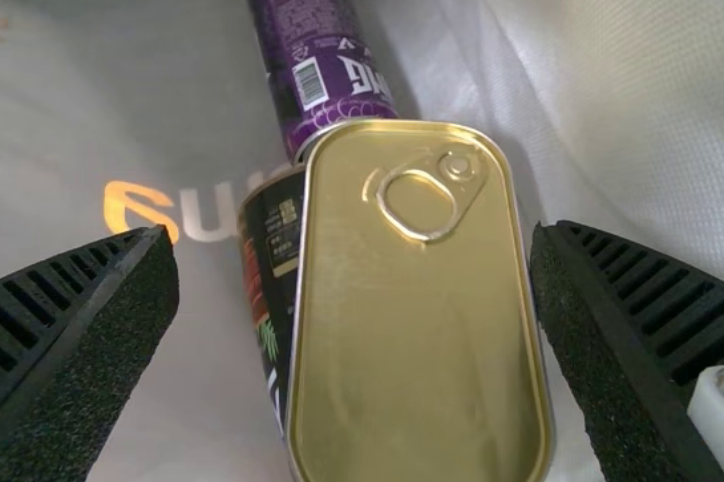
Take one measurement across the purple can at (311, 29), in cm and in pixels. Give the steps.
Actual size ~ 5.4 cm
Endpoints: (262, 51), (355, 11)
Size in pixels = sqrt((355 - 262)**2 + (51 - 11)**2) = 101 px
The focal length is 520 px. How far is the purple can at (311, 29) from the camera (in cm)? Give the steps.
Distance from the camera = focal length * actual size / size in pixels = 520 * 5.4 / 101 = 27.8 cm
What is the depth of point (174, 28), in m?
0.320
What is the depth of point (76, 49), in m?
0.315
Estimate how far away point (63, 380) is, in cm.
7.2
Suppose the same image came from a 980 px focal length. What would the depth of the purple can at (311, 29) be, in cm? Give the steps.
Distance from the camera = focal length * actual size / size in pixels = 980 * 5.4 / 101 = 52.4 cm
